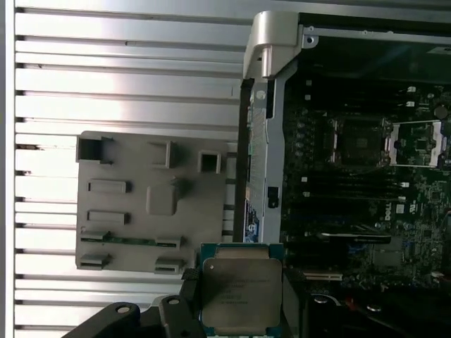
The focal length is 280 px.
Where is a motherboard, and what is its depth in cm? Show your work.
Location: (367, 195)
Edge pixels: (365, 288), (369, 80)
Size in pixels = √((369 − 365)² + (288 − 80)²) = 208 px
Real size ≈ 31.0 cm
Distance = focal length × real size ÷ size in pixels = 280 × 31.0 ÷ 208 = 41.7 cm
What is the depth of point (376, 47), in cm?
27.9
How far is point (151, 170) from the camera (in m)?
0.412
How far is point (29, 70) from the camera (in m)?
0.405
